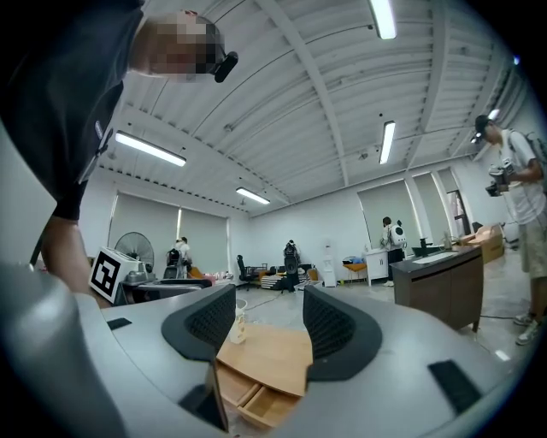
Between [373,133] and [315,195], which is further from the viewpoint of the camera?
[315,195]

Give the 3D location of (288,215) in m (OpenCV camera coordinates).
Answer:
(0.629, -0.269, 4.409)

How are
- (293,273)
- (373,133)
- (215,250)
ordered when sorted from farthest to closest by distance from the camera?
1. (215,250)
2. (293,273)
3. (373,133)

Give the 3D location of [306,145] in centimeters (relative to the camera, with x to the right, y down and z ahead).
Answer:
(67.2, -143.4, 213.9)

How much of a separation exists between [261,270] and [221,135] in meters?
3.94

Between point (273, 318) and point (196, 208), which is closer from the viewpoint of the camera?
point (273, 318)

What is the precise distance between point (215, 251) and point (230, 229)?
3.009 feet

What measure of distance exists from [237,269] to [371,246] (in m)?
4.22

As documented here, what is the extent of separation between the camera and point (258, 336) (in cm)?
70.4

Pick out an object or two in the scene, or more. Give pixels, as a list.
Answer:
- drawers [256, 402]

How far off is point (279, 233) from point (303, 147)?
9.586ft

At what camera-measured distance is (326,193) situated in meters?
3.78

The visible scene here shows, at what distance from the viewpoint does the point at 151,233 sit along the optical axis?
2.55 m

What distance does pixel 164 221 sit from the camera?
2.87 m

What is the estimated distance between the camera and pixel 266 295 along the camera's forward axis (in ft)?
9.97

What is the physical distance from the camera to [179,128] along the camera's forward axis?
1.46 m

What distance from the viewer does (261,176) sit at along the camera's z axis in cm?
300.4

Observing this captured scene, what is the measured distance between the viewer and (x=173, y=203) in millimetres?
3000
